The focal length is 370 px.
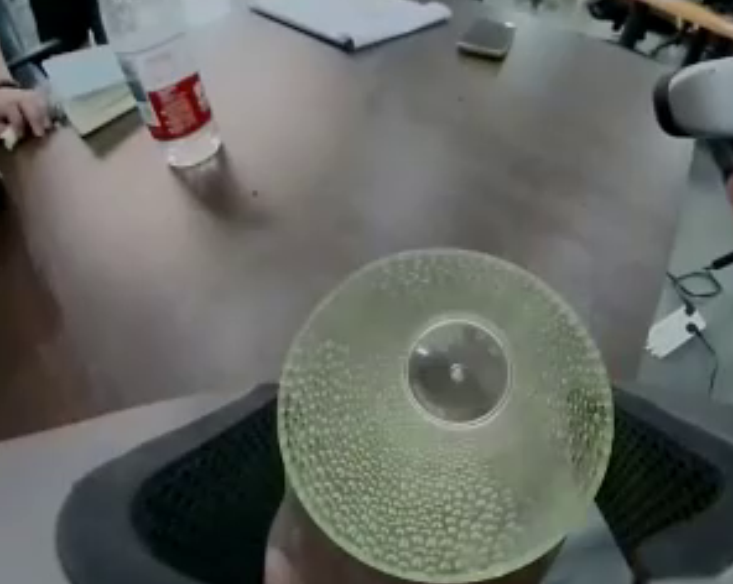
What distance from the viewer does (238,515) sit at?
3.75 inches

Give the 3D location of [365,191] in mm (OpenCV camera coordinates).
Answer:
(-2, -85, 315)

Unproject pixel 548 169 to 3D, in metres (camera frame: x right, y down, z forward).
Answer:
(0.174, -0.114, 0.316)

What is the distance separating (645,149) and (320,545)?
461 mm

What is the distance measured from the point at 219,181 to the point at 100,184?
137 millimetres

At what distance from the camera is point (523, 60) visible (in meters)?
0.436

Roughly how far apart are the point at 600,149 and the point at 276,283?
1.140 feet

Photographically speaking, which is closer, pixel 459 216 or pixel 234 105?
pixel 459 216

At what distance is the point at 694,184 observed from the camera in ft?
4.138

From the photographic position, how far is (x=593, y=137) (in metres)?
0.339

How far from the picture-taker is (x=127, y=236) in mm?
306

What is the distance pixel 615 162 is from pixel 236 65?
502mm

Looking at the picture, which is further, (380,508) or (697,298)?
(697,298)

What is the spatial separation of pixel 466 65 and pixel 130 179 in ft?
1.409

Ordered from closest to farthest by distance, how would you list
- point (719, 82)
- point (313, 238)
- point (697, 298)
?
1. point (719, 82)
2. point (313, 238)
3. point (697, 298)

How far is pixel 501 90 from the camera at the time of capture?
1.284ft

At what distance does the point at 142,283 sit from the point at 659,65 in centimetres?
77.8

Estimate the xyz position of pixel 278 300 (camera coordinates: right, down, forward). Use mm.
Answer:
(-61, 7, 267)

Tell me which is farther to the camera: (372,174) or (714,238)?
(714,238)

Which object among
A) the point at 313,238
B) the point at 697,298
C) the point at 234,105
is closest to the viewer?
the point at 313,238

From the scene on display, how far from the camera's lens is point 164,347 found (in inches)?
10.00

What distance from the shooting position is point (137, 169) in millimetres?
351

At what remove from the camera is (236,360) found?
0.247m
